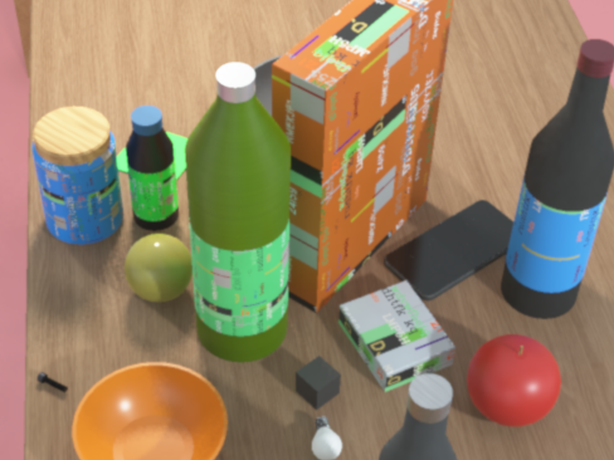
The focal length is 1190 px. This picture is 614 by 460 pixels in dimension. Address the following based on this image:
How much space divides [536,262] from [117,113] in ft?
1.724

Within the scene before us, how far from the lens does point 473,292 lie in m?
1.192

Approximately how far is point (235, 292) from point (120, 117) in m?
0.392

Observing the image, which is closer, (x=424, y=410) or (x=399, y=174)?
(x=424, y=410)

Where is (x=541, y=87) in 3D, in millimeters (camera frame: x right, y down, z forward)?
(279, -170, 1417)

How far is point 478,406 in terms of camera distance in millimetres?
1059

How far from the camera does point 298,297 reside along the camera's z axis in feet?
3.834

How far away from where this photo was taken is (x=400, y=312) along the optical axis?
44.69 inches

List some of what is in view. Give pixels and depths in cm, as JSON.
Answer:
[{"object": "box", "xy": [395, 336], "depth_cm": 111.5}, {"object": "block", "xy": [317, 382], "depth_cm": 107.4}, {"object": "bulb", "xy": [325, 441], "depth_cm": 103.5}]

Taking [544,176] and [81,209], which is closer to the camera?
[544,176]

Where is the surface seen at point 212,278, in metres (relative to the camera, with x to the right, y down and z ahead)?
(-0.084, 0.043, 1.047)

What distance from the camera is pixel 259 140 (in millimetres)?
951

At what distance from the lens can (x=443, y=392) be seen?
0.822 metres

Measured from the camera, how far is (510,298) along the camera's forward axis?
117.5 cm

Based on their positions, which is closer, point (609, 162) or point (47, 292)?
point (609, 162)

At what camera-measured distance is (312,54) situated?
99.5 centimetres

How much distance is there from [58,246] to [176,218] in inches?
4.93

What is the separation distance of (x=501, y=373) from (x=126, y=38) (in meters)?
0.684
